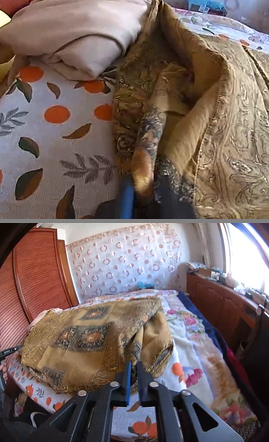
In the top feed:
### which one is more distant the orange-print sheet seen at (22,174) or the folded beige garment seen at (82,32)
folded beige garment

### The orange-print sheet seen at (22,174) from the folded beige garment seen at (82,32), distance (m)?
0.136

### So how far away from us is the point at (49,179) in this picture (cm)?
14.4

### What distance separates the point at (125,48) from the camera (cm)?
24.8

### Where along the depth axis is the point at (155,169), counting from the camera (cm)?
12.6

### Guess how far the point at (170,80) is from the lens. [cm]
21.5

